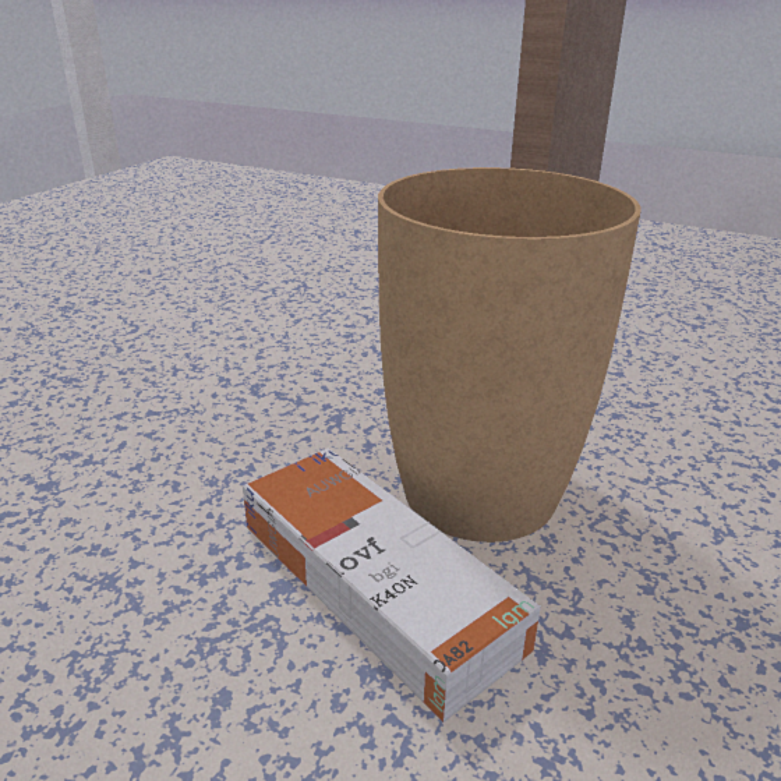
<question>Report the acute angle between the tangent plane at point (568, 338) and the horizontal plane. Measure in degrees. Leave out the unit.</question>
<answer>89</answer>
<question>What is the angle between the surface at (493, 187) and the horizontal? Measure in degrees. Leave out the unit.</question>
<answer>90</answer>
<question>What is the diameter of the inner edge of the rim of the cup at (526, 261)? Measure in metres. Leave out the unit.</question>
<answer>0.089</answer>
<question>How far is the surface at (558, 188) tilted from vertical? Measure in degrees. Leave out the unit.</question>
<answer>0</answer>
